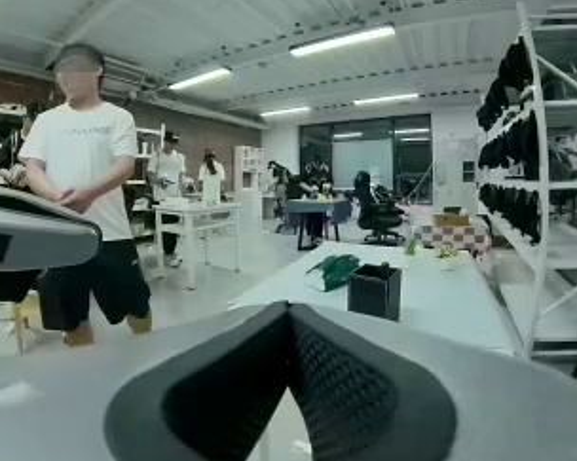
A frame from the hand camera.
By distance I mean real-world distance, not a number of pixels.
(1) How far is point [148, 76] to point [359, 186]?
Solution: 374.4 cm
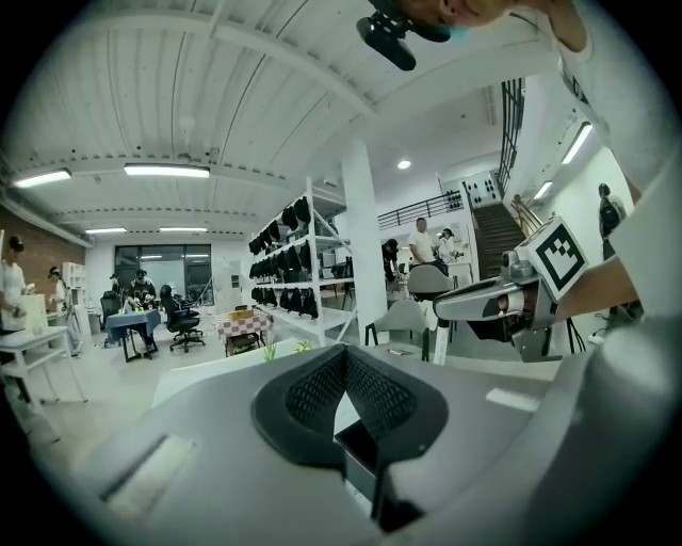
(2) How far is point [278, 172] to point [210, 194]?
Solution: 149.7 cm
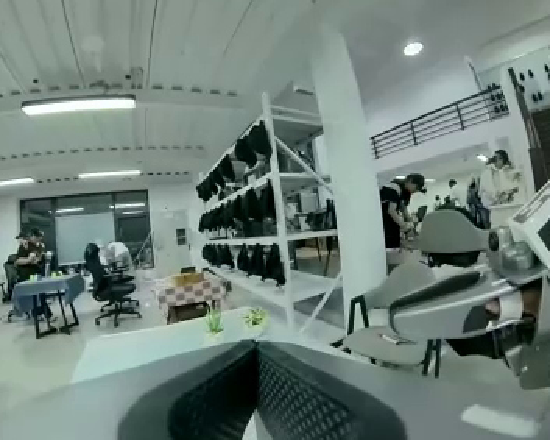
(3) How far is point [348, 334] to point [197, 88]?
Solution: 289.4 cm
